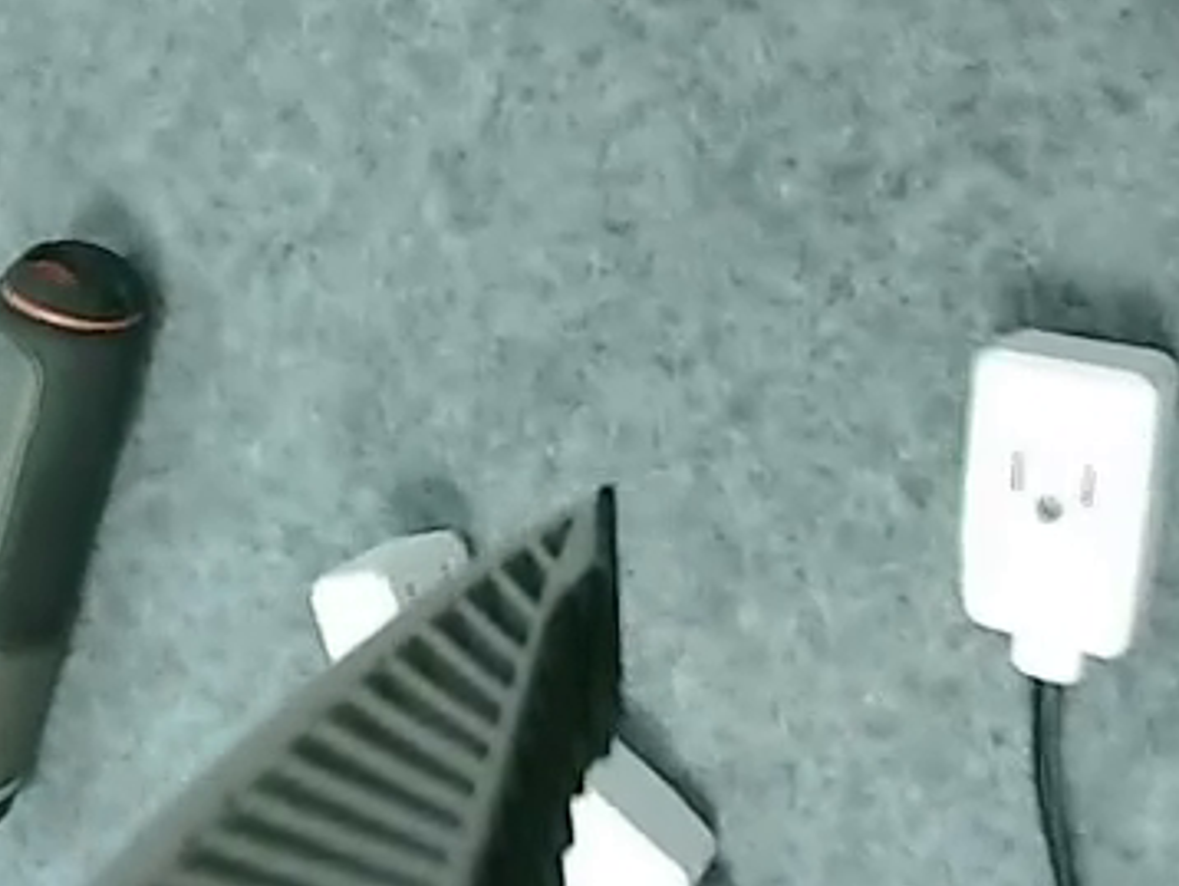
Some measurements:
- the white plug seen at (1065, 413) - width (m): 0.031
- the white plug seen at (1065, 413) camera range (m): 0.240
